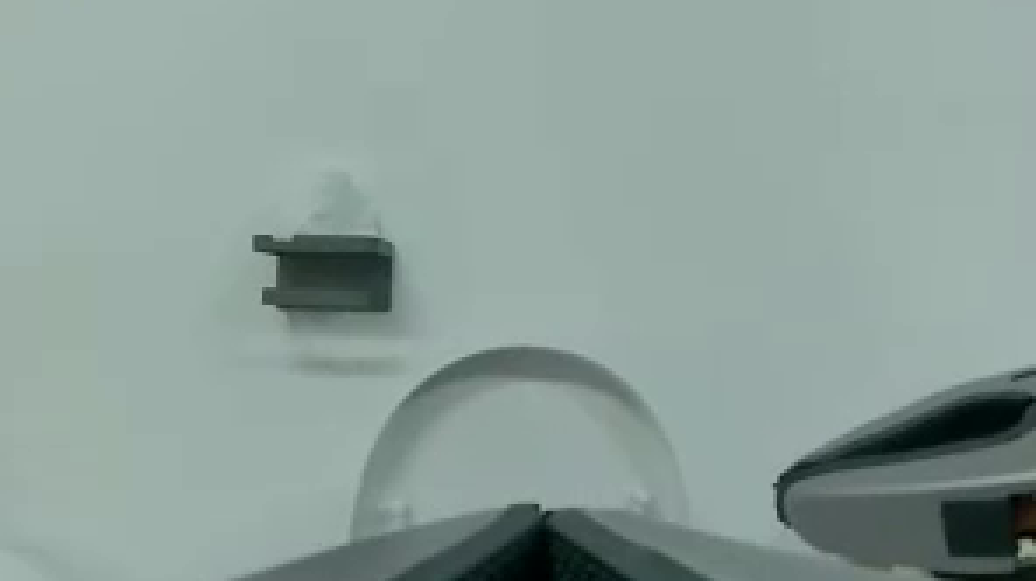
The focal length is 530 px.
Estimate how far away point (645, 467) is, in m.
0.57
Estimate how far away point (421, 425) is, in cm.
54.4
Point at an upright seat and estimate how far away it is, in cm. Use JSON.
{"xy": [519, 421], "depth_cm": 56.6}
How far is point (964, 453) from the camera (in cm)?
13.4
